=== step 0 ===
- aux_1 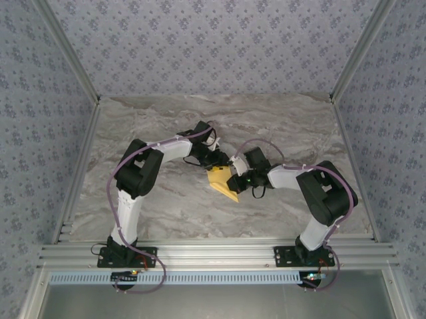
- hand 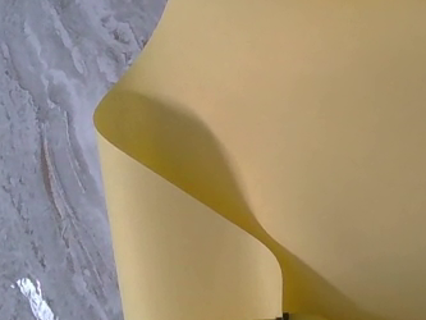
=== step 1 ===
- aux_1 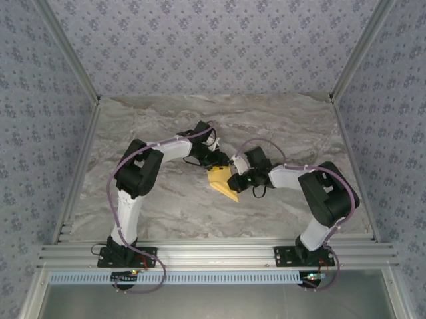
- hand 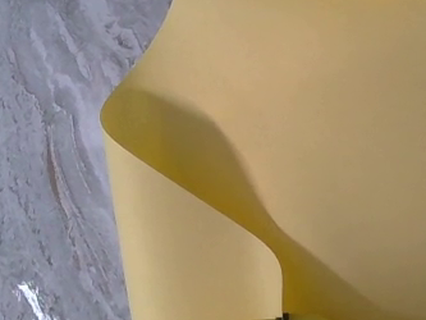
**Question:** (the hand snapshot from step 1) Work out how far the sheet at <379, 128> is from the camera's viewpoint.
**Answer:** About 9.5 cm from the camera.

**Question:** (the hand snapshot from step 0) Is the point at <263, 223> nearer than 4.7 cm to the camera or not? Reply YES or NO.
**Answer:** NO

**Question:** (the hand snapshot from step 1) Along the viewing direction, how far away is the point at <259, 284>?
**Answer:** The point at <259, 284> sits about 10.5 cm away.

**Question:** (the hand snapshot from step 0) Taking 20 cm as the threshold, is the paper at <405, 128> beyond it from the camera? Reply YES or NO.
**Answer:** NO

